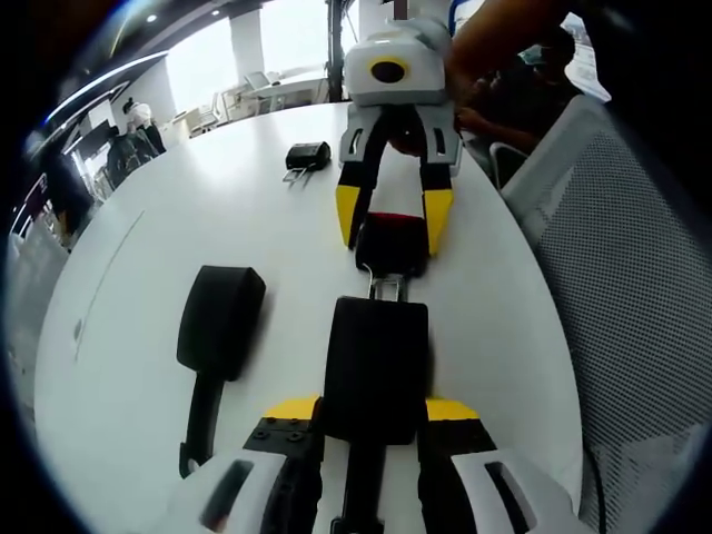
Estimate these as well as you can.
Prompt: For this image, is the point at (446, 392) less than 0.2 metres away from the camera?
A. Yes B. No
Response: A.

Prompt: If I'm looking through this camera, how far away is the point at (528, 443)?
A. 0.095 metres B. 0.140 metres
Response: A.

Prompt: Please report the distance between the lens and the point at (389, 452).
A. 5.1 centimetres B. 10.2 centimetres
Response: B.

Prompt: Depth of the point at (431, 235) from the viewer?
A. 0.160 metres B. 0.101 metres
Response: A.

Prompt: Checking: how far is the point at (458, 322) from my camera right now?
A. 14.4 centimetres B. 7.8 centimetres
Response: A.

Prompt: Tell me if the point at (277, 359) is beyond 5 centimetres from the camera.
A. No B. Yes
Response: B.

